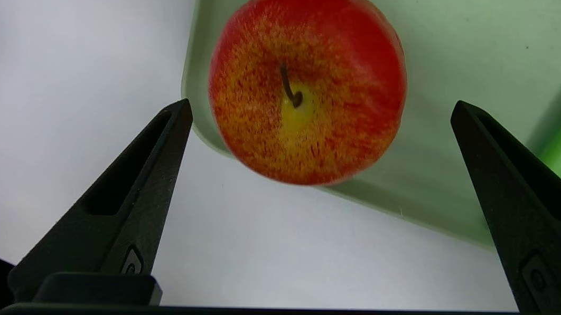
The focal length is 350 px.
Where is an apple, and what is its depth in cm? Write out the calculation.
Position in the image: (308, 82)
Edge pixels: (209, 83), (405, 83)
Size in pixels = 405 - 209 = 196 px
Real size ≈ 7.0 cm
Distance from the camera = focal length · real size / size in pixels = 350 · 7.0 / 196 = 12.5 cm
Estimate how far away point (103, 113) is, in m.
0.223
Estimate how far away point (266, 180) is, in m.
0.208
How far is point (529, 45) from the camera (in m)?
0.156
